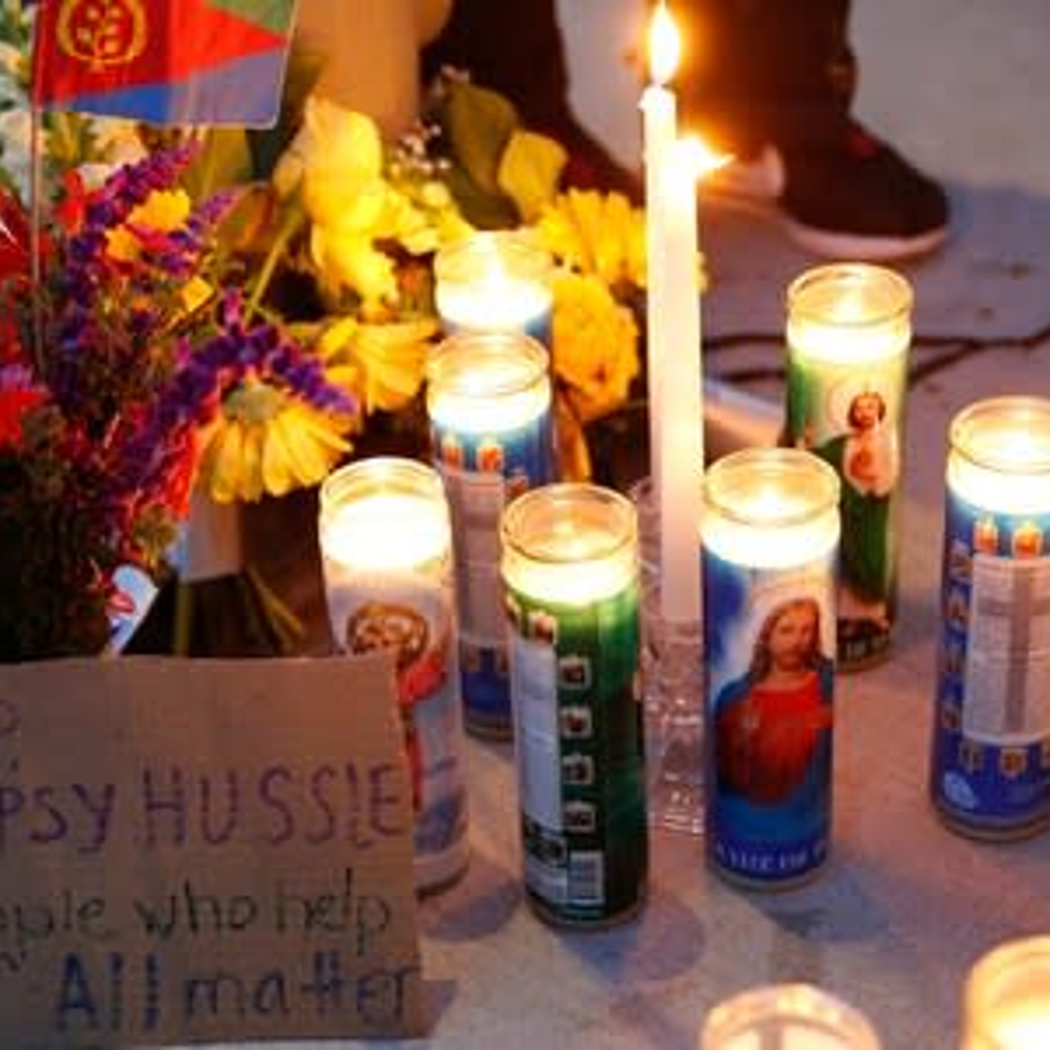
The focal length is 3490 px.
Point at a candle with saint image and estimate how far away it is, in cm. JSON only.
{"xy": [404, 624], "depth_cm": 146.6}
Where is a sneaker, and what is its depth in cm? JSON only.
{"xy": [845, 197], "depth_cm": 212.2}
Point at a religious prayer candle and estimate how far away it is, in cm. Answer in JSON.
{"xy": [1006, 610], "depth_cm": 146.4}
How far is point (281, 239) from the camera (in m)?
1.668
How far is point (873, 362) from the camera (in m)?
1.564
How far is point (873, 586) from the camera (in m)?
1.634
